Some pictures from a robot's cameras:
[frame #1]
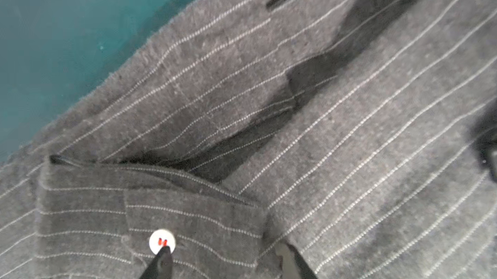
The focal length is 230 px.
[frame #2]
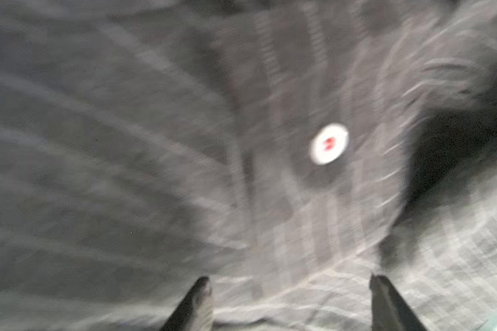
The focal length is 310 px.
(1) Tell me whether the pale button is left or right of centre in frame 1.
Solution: Left
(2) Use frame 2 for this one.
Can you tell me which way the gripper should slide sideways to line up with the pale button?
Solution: Right
